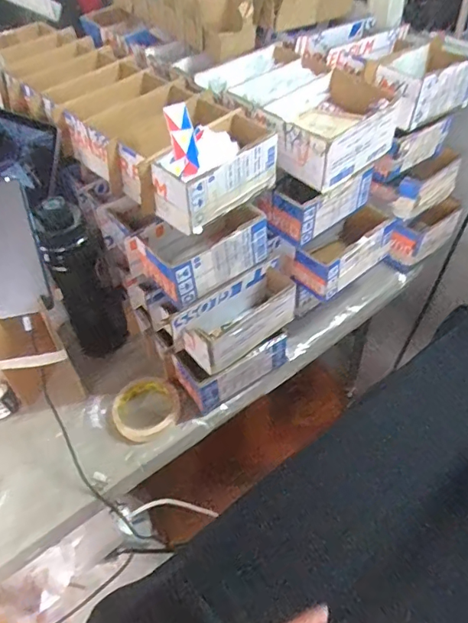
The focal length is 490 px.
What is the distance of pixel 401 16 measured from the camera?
88.8cm

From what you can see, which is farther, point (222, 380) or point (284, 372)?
point (284, 372)

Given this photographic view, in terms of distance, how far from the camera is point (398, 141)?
0.73 meters

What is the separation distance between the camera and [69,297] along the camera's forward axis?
75.7 centimetres

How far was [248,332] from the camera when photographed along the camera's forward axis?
2.151 feet

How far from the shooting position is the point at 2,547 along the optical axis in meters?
0.62

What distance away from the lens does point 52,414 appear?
0.73m

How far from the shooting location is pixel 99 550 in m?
0.74

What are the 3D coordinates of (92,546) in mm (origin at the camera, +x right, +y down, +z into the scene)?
(-215, 357, 748)

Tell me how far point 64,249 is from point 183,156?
0.644 feet

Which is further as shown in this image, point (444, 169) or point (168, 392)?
point (444, 169)

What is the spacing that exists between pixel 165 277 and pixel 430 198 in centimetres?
51.4

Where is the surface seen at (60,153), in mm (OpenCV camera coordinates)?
(-254, -231, 722)

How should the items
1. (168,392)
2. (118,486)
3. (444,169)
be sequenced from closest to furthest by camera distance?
(118,486), (168,392), (444,169)

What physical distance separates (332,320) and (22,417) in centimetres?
51.3

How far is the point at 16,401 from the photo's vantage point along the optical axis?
73.7cm

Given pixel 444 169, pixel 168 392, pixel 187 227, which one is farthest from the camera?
pixel 444 169

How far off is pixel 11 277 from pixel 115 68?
0.37 metres

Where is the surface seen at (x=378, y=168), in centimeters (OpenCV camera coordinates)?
(21.6, -21.5, 73.9)

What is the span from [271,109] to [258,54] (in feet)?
0.47

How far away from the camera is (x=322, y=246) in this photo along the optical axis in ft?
2.73

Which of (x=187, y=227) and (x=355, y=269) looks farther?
(x=355, y=269)

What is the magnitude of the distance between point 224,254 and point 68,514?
0.39 m
